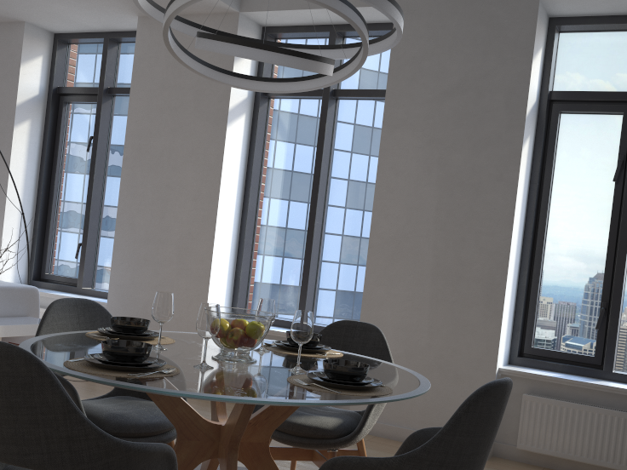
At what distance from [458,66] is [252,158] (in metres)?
1.91

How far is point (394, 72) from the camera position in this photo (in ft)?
17.5

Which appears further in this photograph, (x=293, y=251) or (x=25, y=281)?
(x=25, y=281)

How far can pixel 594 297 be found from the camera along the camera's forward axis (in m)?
5.02

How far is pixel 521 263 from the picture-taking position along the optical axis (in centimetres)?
514

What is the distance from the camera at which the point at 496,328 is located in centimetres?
485

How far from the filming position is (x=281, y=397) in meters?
2.21

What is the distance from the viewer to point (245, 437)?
2.85 metres

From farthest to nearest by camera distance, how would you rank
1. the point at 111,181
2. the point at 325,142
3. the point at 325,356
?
the point at 111,181, the point at 325,142, the point at 325,356

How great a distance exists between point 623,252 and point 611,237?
0.51ft

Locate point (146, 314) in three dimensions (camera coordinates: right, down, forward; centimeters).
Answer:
(-135, 65, 616)

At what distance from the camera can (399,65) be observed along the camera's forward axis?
5307mm

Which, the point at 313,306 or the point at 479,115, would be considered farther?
the point at 313,306

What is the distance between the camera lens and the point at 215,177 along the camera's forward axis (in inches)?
234

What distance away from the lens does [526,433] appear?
4.75 meters

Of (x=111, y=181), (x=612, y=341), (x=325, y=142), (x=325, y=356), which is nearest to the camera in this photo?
(x=325, y=356)

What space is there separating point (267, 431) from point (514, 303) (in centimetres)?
272

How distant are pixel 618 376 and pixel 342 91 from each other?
9.60ft

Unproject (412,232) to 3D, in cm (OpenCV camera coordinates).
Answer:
(68, -2, 517)

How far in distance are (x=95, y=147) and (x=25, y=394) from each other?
5360mm

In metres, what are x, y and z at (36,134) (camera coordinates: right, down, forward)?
(-2.59, -0.94, 7.22)

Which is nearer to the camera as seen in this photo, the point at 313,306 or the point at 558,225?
the point at 558,225

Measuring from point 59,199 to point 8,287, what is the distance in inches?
73.8
